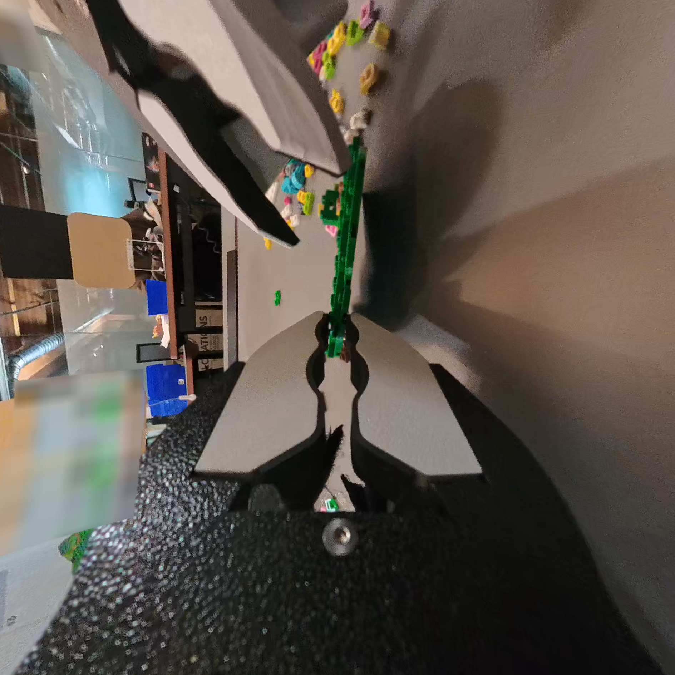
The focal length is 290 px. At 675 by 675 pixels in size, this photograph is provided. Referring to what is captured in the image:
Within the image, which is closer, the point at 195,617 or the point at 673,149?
the point at 195,617

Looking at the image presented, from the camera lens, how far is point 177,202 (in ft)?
4.97

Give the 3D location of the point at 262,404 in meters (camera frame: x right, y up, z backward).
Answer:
(-0.021, -0.019, -0.080)

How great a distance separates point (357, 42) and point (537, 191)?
0.505 feet

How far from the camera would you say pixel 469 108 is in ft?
0.35

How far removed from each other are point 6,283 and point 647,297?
4.75m

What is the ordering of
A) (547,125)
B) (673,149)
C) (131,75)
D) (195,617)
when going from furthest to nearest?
(131,75), (547,125), (673,149), (195,617)

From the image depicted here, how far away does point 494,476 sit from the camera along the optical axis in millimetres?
63

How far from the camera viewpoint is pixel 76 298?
3.06 meters

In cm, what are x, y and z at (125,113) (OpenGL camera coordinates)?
(-221.2, 232.9, -299.7)

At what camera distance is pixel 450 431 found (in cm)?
7.3

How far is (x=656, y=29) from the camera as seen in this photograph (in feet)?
0.22

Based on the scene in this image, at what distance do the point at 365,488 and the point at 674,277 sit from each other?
0.17m

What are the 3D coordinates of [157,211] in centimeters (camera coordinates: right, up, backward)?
(-107.4, 74.4, -171.6)

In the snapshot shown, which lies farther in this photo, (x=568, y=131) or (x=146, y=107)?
(x=146, y=107)

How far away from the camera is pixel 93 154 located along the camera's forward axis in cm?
292.8

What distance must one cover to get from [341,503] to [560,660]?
7.44 inches

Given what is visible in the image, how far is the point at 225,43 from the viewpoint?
74 millimetres

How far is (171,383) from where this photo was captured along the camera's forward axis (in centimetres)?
195.8

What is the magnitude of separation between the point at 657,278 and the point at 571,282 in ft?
0.06

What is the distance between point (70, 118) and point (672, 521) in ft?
14.43

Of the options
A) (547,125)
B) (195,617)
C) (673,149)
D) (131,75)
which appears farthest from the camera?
(131,75)
